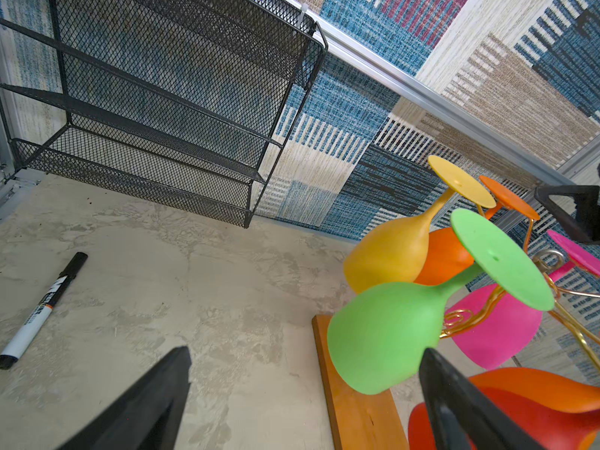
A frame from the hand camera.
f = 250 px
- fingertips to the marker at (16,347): 37cm.
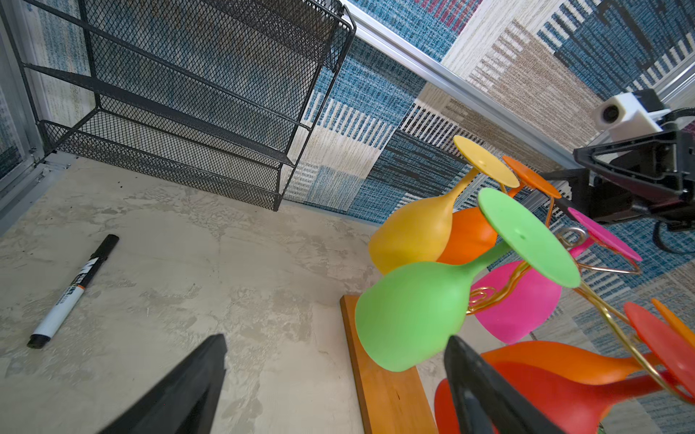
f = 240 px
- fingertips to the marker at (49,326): 37cm.
